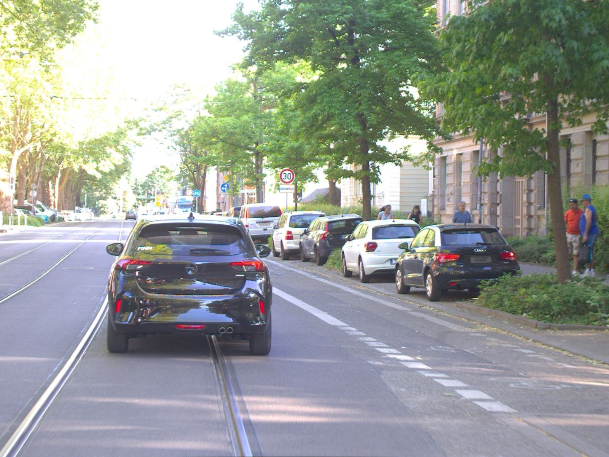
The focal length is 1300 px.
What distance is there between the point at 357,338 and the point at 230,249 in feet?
11.7

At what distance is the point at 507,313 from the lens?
2029 cm

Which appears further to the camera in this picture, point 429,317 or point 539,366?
point 429,317

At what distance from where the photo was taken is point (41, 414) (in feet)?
31.5

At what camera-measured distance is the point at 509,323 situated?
1932 cm

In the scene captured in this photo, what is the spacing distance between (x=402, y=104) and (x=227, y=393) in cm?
2341

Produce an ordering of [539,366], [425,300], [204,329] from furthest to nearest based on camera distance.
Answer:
[425,300] → [539,366] → [204,329]

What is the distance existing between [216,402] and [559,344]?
7467mm

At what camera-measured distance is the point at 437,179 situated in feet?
200

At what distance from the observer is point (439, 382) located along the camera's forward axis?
1187 cm

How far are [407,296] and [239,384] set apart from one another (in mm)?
14513

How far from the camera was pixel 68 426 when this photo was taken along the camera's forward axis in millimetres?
9050

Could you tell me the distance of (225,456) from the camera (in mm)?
8067

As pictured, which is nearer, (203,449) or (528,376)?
(203,449)

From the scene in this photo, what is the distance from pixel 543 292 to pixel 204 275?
28.1 ft

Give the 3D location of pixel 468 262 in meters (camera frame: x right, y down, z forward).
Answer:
(2.96, 0.61, 23.62)

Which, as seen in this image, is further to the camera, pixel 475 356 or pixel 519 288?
pixel 519 288

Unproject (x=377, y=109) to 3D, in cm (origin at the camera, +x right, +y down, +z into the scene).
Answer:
(187, -303, 3341)

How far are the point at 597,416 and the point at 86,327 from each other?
7.94 meters

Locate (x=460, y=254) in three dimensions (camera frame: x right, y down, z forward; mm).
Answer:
(2829, 462, 23675)

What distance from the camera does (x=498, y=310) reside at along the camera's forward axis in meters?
20.9

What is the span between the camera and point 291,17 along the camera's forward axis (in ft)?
117

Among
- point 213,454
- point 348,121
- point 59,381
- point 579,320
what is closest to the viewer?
point 213,454
